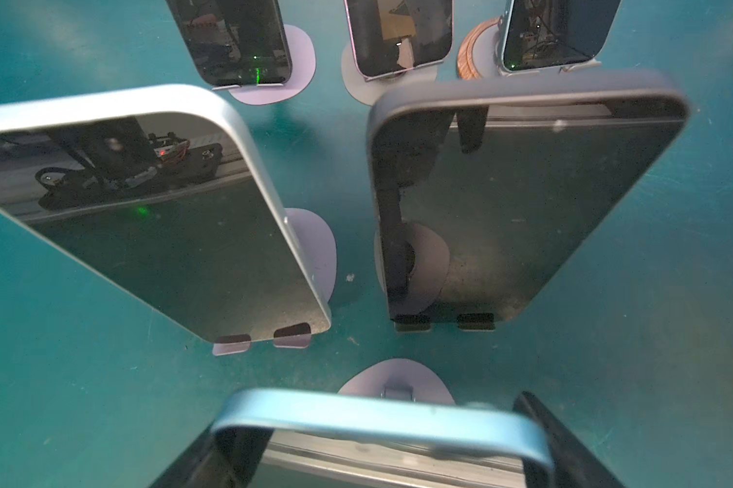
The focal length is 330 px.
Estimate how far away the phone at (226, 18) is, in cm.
22.3
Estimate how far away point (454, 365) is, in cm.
20.4
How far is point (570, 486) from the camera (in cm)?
6.7
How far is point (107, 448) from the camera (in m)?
0.20
